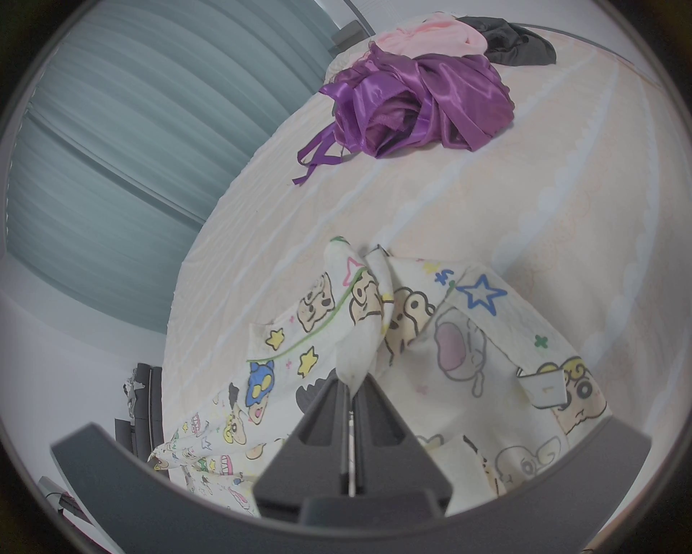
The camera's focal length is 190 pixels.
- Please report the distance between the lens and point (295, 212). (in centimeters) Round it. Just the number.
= 25
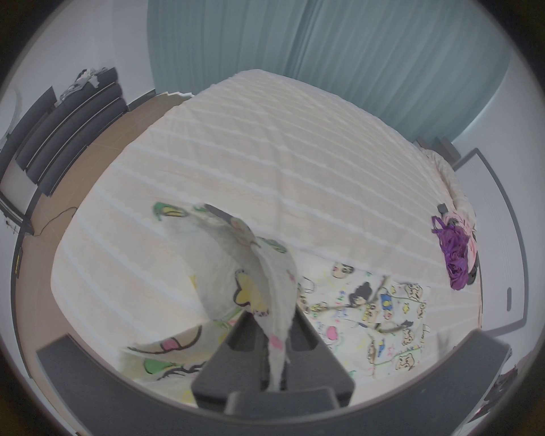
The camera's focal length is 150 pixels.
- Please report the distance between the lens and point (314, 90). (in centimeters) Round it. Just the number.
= 72
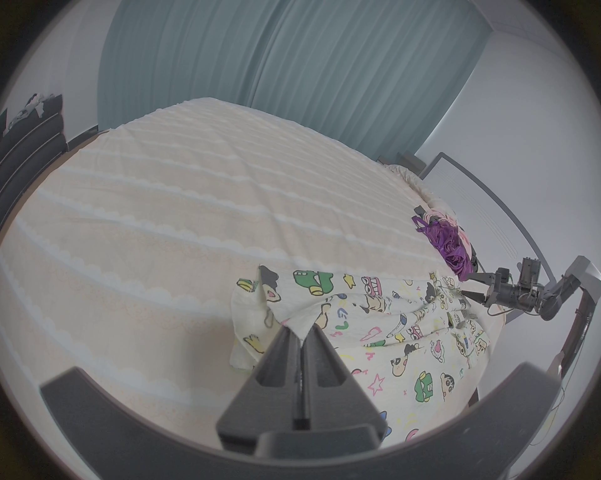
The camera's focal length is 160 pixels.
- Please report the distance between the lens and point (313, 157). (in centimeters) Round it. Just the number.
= 53
